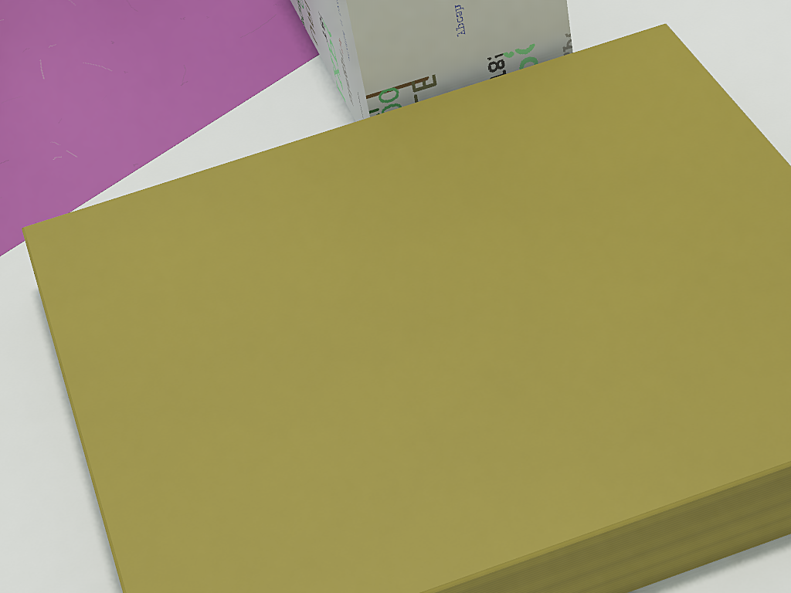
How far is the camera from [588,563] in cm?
44.1

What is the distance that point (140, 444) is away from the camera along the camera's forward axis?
1.584ft

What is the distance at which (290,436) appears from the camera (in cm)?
47.6

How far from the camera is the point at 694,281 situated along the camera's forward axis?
496 millimetres

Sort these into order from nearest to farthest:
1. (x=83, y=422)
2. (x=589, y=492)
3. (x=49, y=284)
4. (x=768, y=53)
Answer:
(x=589, y=492)
(x=83, y=422)
(x=49, y=284)
(x=768, y=53)

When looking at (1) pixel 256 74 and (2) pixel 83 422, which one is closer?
(2) pixel 83 422

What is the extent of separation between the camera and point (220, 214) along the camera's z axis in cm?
55.2

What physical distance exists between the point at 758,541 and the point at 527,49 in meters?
0.20

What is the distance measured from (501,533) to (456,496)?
0.02m

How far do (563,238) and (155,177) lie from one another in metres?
0.16

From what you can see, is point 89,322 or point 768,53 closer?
point 89,322

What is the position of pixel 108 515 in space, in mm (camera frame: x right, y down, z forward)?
(-70, 53, 465)

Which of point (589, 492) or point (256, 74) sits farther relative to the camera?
point (256, 74)

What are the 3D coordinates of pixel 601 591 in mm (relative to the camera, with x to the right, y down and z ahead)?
(48, 69, 448)

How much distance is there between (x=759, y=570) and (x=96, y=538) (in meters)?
0.17

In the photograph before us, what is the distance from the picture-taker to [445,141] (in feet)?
1.84

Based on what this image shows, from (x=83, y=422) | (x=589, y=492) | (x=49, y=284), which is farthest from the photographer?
(x=49, y=284)

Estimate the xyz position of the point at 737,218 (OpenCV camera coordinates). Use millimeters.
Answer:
(92, -21, 513)

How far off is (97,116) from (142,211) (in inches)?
3.88

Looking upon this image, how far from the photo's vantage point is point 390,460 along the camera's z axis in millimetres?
464

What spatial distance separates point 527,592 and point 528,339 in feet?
0.25

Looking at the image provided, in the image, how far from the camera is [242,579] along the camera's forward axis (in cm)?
44.2

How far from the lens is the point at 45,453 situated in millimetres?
522
